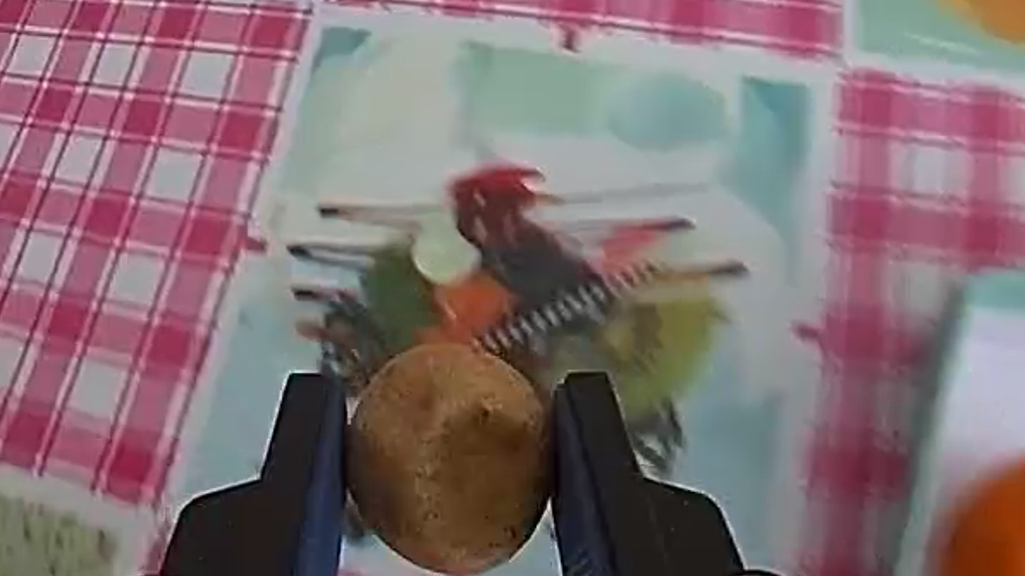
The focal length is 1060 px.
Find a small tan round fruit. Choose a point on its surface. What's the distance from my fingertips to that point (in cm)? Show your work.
Where the fingertips would meet: at (444, 425), depth ~ 12.9 cm
Small tan round fruit: at (444, 454), depth ~ 10.9 cm
Ahead = object depth - fingertip depth = 10.9 - 12.9 = -2.0 cm
Right of the fingertips ~ 0.0 cm
Down from the fingertips ~ -0.2 cm
Straight-line distance = sqrt(ahead**2 + right**2 + down**2) = sqrt((-2.0)**2 + 0.0**2 + (-0.2)**2) = 2.0 cm
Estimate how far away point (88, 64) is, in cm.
25.6
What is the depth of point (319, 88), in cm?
24.3
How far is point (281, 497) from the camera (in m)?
0.094
